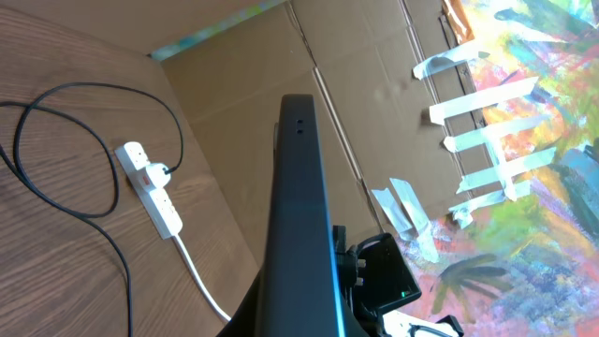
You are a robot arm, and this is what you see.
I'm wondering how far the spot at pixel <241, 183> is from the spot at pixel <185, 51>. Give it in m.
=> Best guess: 0.459 meters.
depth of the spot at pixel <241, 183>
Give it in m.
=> Looks like 1.022 meters.
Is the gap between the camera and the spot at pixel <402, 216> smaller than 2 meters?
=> Yes.
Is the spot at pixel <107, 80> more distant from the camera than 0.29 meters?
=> Yes.
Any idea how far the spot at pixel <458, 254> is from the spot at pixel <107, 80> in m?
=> Roughly 1.135 meters in a straight line.
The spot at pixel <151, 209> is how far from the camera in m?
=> That's 0.607 meters.
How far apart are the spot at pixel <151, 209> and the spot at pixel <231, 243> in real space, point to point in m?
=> My estimate is 0.365 meters.
